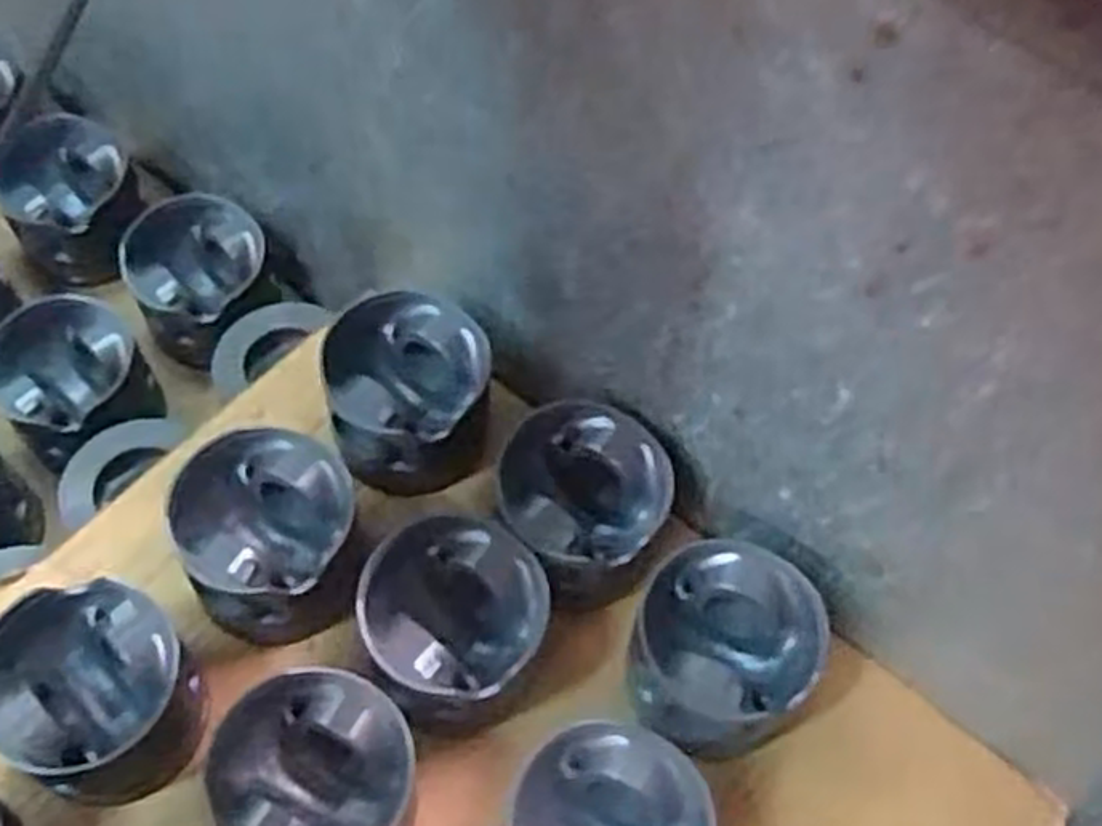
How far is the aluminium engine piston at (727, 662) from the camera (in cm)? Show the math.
Edges: (727, 538), (727, 757)
Actual span ~ 10.9 cm
Span in pixels = 757 - 538 = 219 px
Focal length ~ 1120 px
Depth = focal length * actual span / span in pixels = 1120 * 10.9 / 219 = 55.7 cm
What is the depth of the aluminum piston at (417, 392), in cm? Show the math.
Edges: (406, 290), (406, 495)
Actual span ~ 11.5 cm
Span in pixels = 495 - 290 = 205 px
Depth = focal length * actual span / span in pixels = 1120 * 11.5 / 205 = 62.8 cm
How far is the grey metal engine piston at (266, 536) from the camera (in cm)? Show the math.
Edges: (266, 427), (266, 645)
Actual span ~ 11.2 cm
Span in pixels = 645 - 427 = 218 px
Depth = focal length * actual span / span in pixels = 1120 * 11.2 / 218 = 57.5 cm
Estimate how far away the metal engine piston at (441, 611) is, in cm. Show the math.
Edges: (452, 514), (452, 732)
Actual span ~ 10.8 cm
Span in pixels = 732 - 514 = 218 px
Depth = focal length * actual span / span in pixels = 1120 * 10.8 / 218 = 55.5 cm
